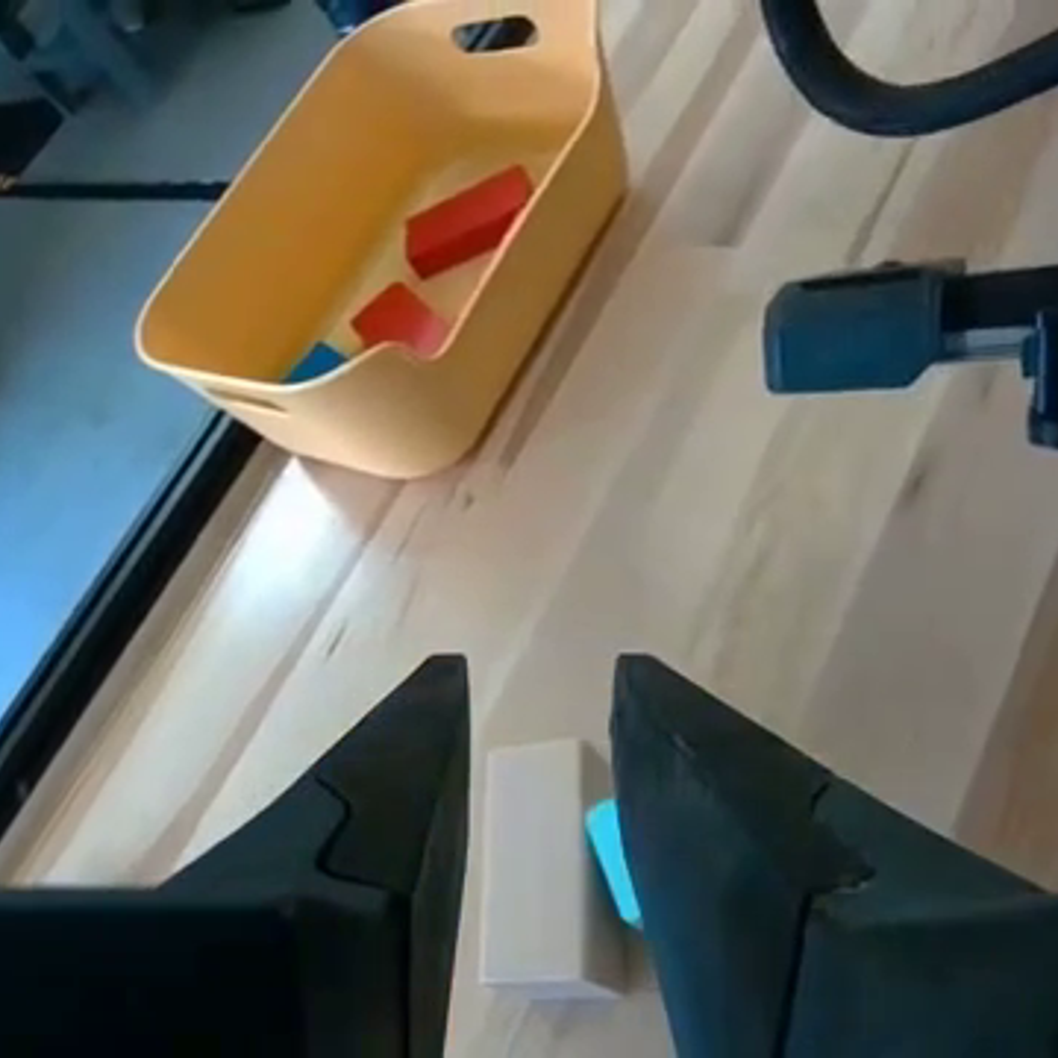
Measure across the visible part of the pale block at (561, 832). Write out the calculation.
Physical size ~ 6.2 cm
Edge pixels: (561, 742), (561, 997)
Size in pixels = 997 - 742 = 255 px
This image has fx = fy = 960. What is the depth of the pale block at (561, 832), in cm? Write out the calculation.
Distance = focal length * physical size / size in pixels = 960 * 6.2 / 255 = 23.3 cm
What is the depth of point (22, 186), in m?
3.32
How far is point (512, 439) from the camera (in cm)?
36.5
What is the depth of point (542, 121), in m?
0.42
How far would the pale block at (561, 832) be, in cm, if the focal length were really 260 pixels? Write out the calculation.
Distance = focal length * physical size / size in pixels = 260 * 6.2 / 255 = 6.3 cm
